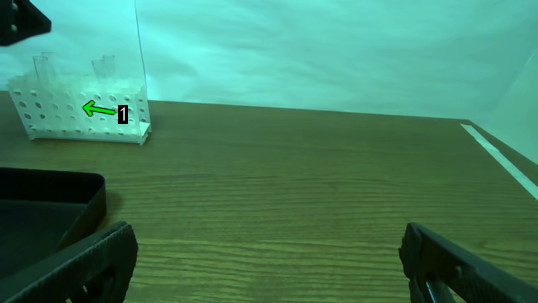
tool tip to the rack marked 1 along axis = 12.7 inches
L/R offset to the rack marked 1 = 11.2 inches left
